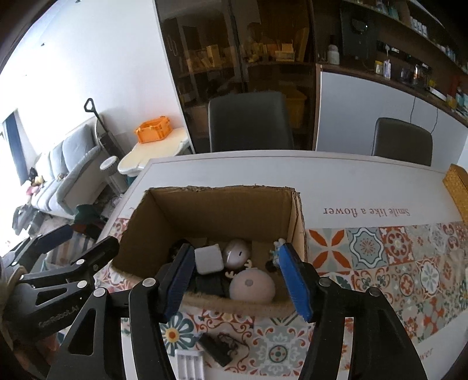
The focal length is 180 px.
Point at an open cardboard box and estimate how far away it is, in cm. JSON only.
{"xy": [219, 210], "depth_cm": 28.4}
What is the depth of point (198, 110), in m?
1.12
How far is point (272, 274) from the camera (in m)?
0.30
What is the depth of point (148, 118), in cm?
145.4
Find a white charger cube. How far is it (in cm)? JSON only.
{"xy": [208, 259], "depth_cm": 28.0}
